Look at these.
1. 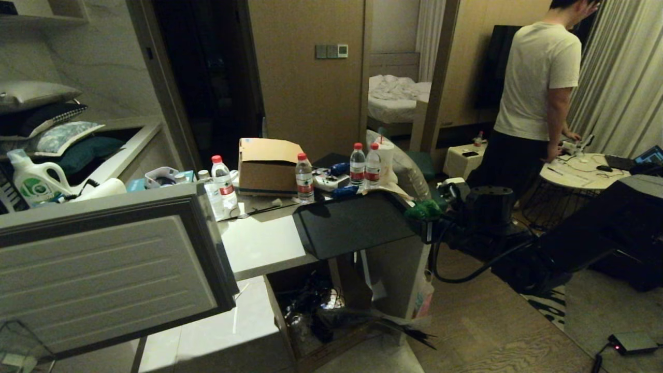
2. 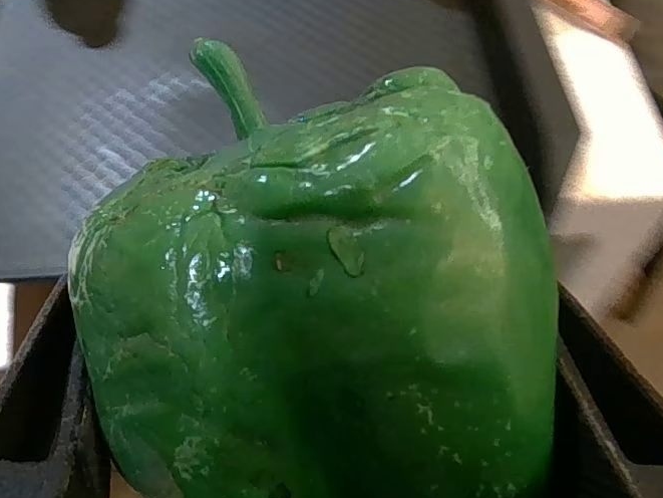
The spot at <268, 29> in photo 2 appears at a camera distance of 48.2 cm.
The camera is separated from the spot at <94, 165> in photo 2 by 40.3 cm.
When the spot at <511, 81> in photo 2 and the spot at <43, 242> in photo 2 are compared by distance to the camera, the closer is the spot at <43, 242> in photo 2.
